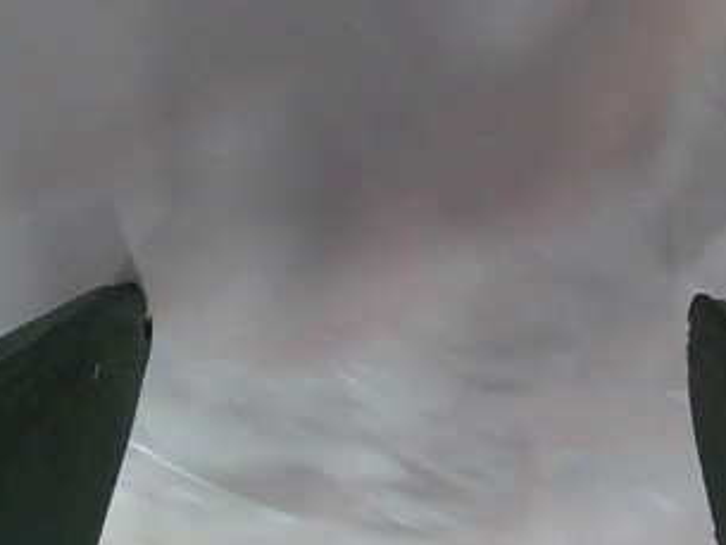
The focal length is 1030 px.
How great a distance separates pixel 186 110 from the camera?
0.139 meters

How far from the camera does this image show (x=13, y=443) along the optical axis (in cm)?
11.2

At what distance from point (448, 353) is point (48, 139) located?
0.221 feet

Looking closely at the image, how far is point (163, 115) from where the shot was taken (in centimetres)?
13.9

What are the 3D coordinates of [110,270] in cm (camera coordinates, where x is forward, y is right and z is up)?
(15.3, -3.6, 0.1)

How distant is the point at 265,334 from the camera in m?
0.160

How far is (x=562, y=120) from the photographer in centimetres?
14.0

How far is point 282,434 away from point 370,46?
0.226 ft

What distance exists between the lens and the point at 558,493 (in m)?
0.182

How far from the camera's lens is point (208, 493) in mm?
179

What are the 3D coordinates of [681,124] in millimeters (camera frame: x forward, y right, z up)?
(141, 45, 21)

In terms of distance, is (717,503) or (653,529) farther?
(653,529)

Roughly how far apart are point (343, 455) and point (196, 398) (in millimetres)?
26

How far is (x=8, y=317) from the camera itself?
0.517ft

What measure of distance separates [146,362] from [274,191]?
3.4 cm

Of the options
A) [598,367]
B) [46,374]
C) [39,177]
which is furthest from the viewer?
[598,367]

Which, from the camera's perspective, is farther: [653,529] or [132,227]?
[653,529]

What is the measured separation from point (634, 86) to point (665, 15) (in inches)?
0.42

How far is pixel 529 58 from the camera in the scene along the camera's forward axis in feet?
0.441

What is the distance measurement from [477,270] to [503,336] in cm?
1.4

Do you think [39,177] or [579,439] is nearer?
[39,177]

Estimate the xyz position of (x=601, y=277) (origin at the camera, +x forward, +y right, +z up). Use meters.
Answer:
(0.156, 0.037, -0.001)

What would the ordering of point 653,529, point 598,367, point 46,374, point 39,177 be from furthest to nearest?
point 653,529 → point 598,367 → point 39,177 → point 46,374
